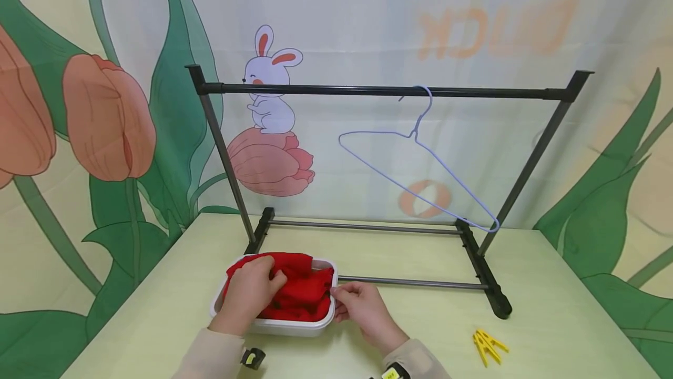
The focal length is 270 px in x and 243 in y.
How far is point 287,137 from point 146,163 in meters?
0.33

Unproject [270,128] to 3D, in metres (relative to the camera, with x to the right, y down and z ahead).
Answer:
(-0.159, -0.166, 0.657)

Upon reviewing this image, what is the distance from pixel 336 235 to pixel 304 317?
12.12 inches

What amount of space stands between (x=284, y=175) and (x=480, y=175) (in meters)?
0.51

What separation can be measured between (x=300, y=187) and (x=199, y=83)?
1.284 feet

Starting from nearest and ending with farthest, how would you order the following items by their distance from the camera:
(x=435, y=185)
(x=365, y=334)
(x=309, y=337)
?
(x=365, y=334) < (x=309, y=337) < (x=435, y=185)

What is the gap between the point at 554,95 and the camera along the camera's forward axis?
0.42 m

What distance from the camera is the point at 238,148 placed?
2.298 ft

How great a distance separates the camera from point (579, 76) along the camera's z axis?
1.355ft

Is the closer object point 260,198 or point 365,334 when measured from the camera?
point 365,334

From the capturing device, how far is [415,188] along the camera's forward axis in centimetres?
71.5

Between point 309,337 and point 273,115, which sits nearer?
point 309,337

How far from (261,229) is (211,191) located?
29.4 centimetres

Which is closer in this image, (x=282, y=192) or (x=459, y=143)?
(x=459, y=143)

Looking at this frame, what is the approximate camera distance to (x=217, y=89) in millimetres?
457

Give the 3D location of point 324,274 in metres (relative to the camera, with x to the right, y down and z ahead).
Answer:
(-0.024, 0.182, 0.526)

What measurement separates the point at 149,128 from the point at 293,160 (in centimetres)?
34.4

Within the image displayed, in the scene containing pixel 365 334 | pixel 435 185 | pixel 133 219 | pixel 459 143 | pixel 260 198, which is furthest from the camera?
pixel 260 198

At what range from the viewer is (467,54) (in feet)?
1.73

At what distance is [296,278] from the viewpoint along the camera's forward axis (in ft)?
1.68

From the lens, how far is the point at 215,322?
410 mm

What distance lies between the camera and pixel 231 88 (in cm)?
47.0

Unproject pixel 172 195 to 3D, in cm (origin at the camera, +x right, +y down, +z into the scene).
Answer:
(-44.5, 1.5, 73.7)
